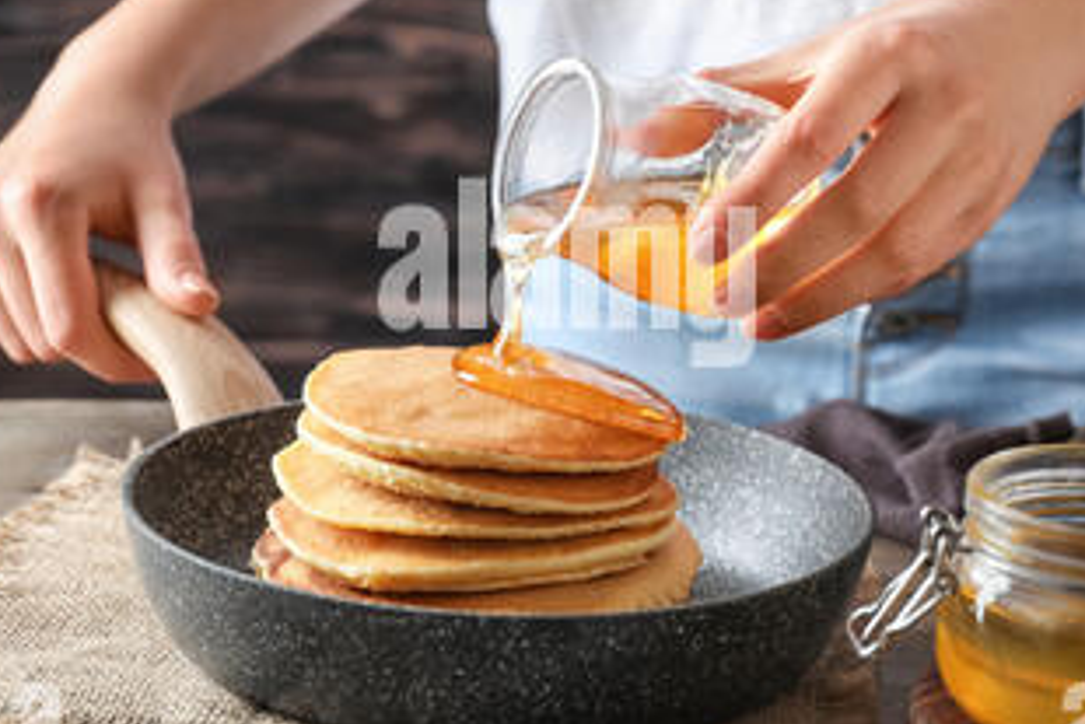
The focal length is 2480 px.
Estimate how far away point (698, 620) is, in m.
0.682
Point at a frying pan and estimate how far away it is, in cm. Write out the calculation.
Pixel: (477, 659)
Endpoints: (127, 519), (827, 638)
Span in the image = sqrt((827 - 127)**2 + (638 - 519)**2) = 710 px
Real span ~ 20.0 cm
Distance from the camera = focal length * real span / span in the image = 2480 * 20.0 / 710 = 69.9 cm
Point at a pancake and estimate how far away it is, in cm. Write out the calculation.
Pixel: (540, 599)
Endpoints: (257, 571), (691, 585)
Span in the image = sqrt((691 - 257)**2 + (585 - 571)**2) = 434 px
Real span ~ 13.3 cm
Distance from the camera = focal length * real span / span in the image = 2480 * 13.3 / 434 = 76.0 cm
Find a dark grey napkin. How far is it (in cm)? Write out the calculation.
Pixel: (908, 456)
Endpoints: (768, 428), (1069, 438)
Span in the image = sqrt((1069 - 768)**2 + (438 - 428)**2) = 301 px
Real span ~ 11.3 cm
Distance from the camera = focal length * real span / span in the image = 2480 * 11.3 / 301 = 93.1 cm
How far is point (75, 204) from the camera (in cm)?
92.8
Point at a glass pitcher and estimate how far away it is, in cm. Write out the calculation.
Pixel: (624, 176)
Endpoints: (491, 176), (789, 208)
Span in the image = sqrt((789 - 491)**2 + (208 - 176)**2) = 300 px
Real span ~ 8.9 cm
Distance from the camera = focal length * real span / span in the image = 2480 * 8.9 / 300 = 73.6 cm
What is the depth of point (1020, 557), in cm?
69.0
